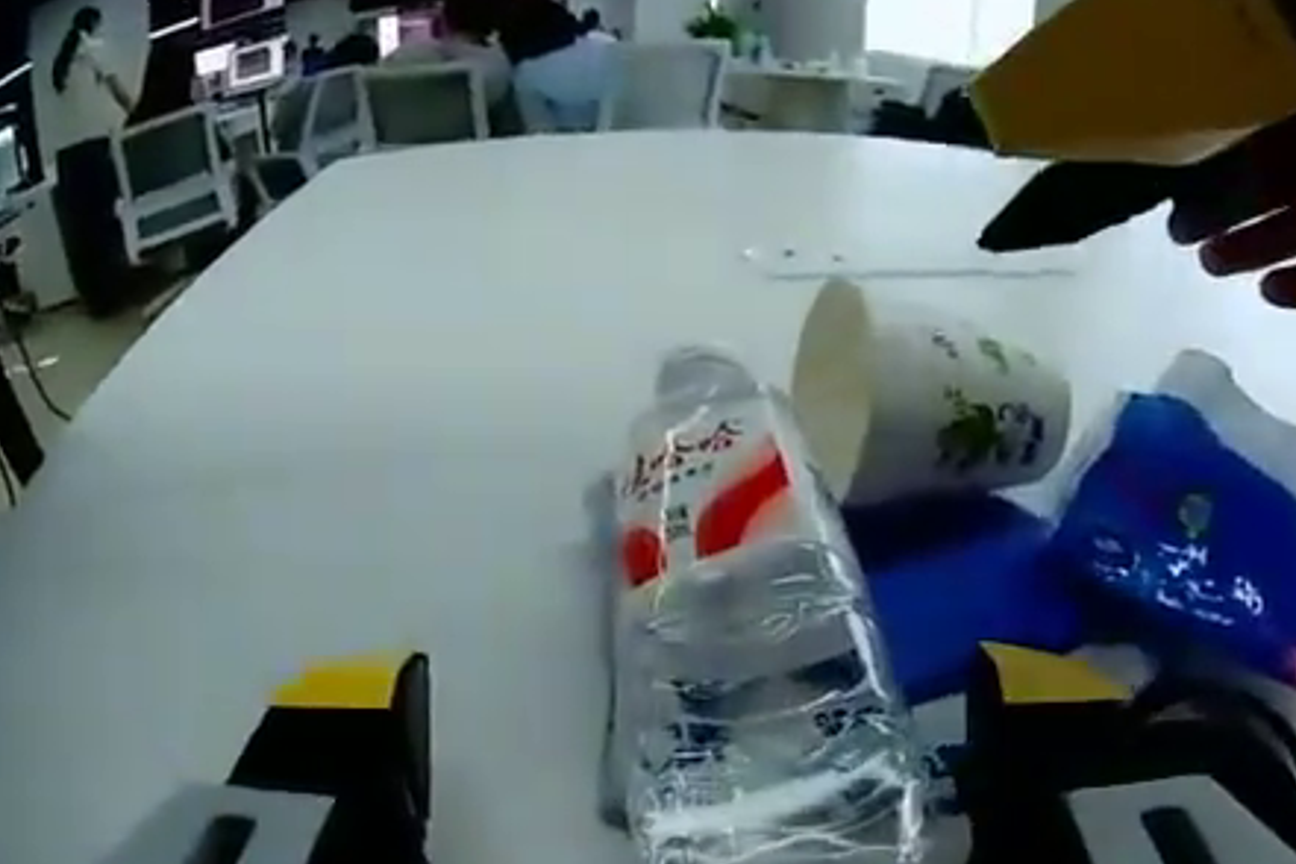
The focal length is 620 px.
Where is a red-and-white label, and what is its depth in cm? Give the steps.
Pixel: (706, 495)
Opposite edges: (621, 523), (782, 458)
Apparent size = sqrt((782 - 621)^2 + (523 - 458)^2) = 174 px
True size: about 4.0 cm
Depth = focal length * true size / apparent size = 620 * 4.0 / 174 = 14.3 cm
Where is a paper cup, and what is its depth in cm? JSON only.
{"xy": [915, 407], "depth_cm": 16.2}
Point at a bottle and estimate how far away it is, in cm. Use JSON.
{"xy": [765, 718], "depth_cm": 10.3}
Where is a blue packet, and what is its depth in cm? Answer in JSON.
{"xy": [1188, 568], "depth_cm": 14.1}
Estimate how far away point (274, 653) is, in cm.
15.0
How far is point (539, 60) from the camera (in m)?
1.73
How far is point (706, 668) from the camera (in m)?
0.11
